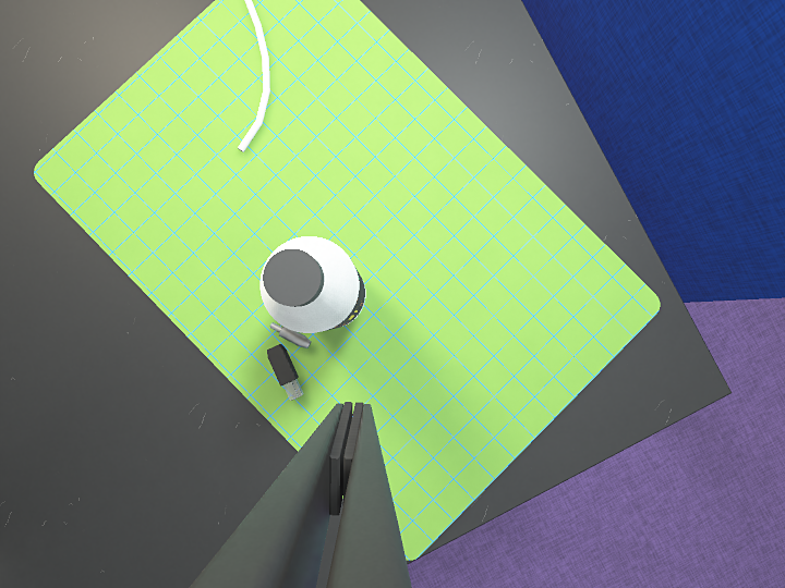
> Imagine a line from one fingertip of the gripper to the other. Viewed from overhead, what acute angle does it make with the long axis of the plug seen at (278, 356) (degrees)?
64
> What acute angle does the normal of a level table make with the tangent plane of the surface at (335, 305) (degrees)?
28
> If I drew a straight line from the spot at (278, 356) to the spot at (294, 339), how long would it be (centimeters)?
2.0
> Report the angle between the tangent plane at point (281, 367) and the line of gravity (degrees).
90
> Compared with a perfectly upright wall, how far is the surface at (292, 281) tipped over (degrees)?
90
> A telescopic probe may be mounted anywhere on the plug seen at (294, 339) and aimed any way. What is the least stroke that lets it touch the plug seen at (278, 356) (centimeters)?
0.6
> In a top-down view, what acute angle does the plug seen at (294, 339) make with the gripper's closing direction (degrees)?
26
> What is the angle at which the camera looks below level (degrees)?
87
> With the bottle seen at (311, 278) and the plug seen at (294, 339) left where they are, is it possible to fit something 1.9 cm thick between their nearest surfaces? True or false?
false
